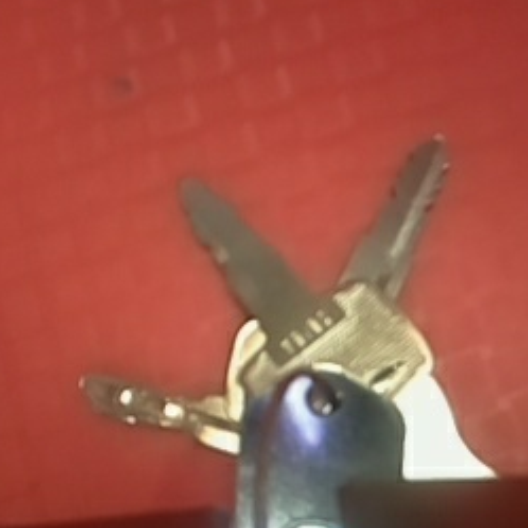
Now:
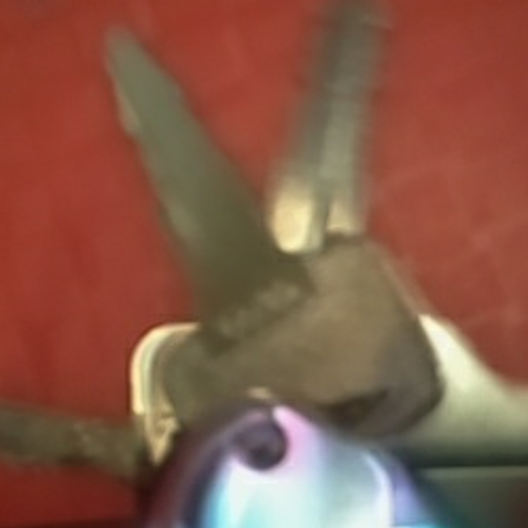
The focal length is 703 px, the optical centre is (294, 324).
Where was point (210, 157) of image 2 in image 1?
[232, 201]
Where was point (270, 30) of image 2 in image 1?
[275, 124]
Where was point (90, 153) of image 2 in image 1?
[150, 195]
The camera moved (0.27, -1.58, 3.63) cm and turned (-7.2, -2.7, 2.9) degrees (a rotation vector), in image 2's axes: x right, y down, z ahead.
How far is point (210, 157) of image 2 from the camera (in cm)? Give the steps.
Match in image 1: (232, 201)
Lens distortion: small
Without the rotation = (232, 201) rotated by (7.2, 2.7, -2.9) degrees = (255, 111)
Disparity in y = 111 - 157 = -46 px
Pixels from centre = 111 - 324 = -213 px
Depth = (focal length · move down - pixels from centre · move ahead) / disparity = (703 · (-1.58) - (-213) · 3.63) / (-46) = (-1110.74 - (-773.19)) / (-46) = -337.55 / (-46) = 7.3 cm
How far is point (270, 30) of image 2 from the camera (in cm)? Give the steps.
Match in image 1: (275, 124)
Lens distortion: small
Without the rotation = (275, 124) rotated by (7.2, 2.7, -2.9) degrees = (295, 25)
Disparity in x = 295 - 270 = 25 px
Pixels from centre = 295 - 294 = 1 px
Depth = (focal length · move right - pixels from centre · move ahead) / disparity = (703 · 0.27 - 1 · 3.63) / 25 = (189.81 - 3.63) / 25 = 186.18 / 25 = 7.4 cm
